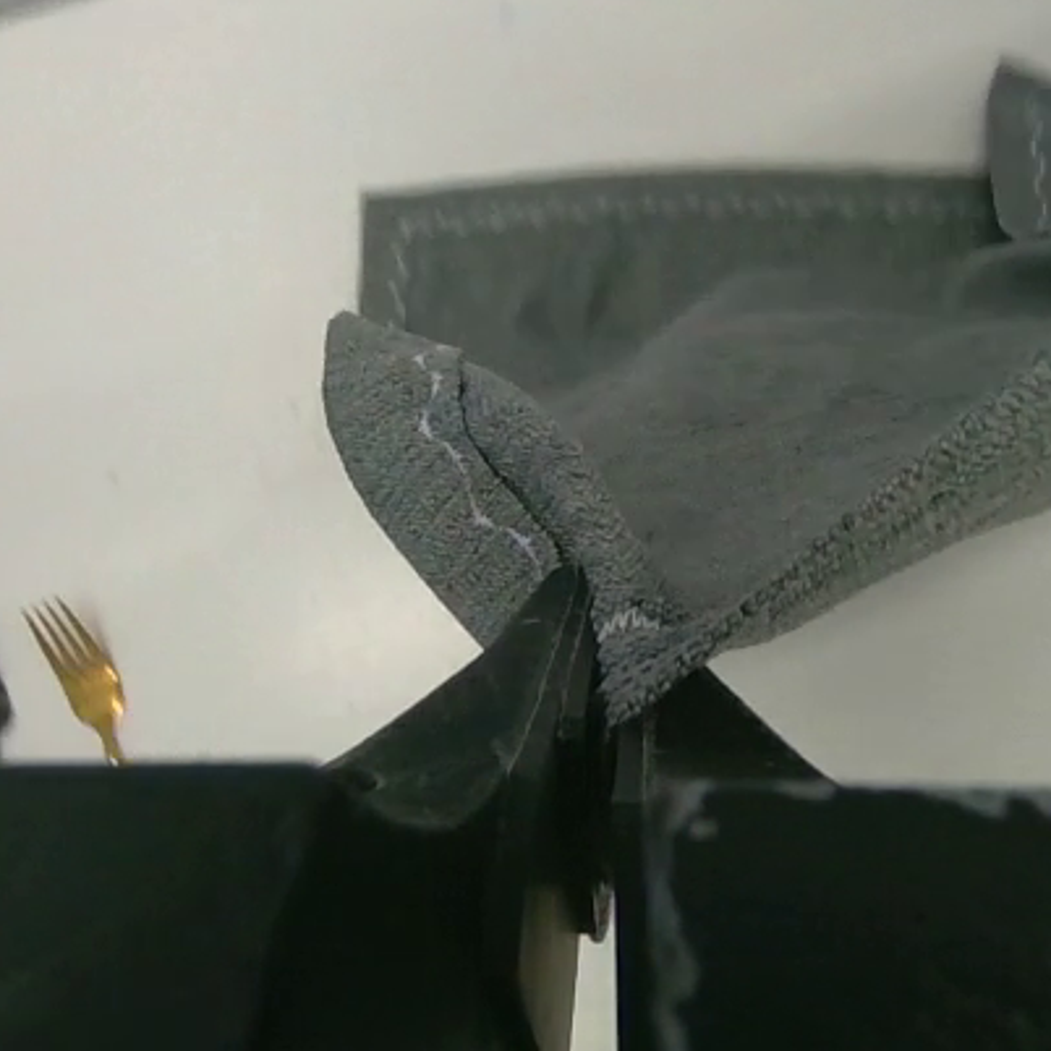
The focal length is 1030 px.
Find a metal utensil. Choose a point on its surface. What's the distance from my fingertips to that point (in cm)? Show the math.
Where the fingertips would meet: at (615, 586), depth ≈ 15.0 cm
Metal utensil: at (92, 686), depth ≈ 46.7 cm
Ahead = object depth - fingertip depth = 46.7 - 15.0 = 31.7 cm
Right of the fingertips ≈ -25.0 cm
Down from the fingertips ≈ 8.1 cm
Distance = √(ahead² + right² + down²) = √(31.7² + (-25.0)² + 8.1²) = 41.2 cm
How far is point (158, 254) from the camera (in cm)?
49.3
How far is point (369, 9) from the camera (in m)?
0.51
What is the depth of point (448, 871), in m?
0.05
